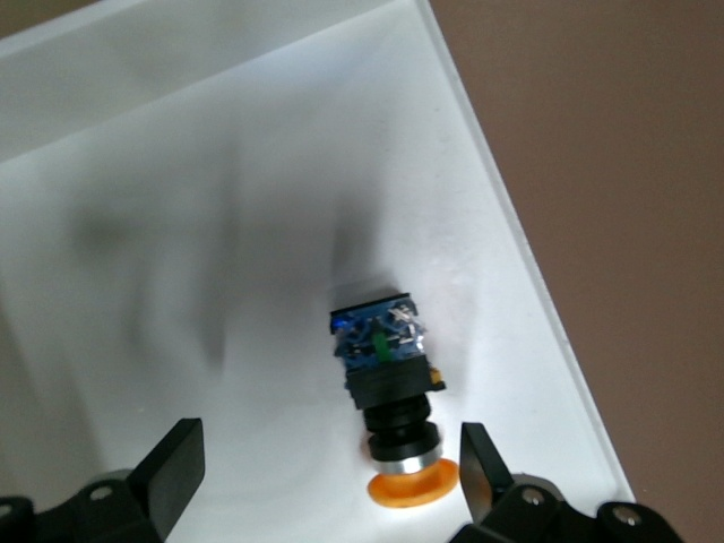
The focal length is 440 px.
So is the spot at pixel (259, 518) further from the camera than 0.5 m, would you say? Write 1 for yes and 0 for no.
0
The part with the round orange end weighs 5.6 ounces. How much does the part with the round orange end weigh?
5.6 ounces
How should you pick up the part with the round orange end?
Grip its black middle section gently.
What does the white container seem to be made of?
It seems to be made of plastic.
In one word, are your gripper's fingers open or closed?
Open
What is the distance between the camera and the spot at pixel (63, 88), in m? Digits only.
0.165
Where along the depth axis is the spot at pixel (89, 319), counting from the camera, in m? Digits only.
0.199
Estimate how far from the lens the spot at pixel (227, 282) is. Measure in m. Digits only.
0.198
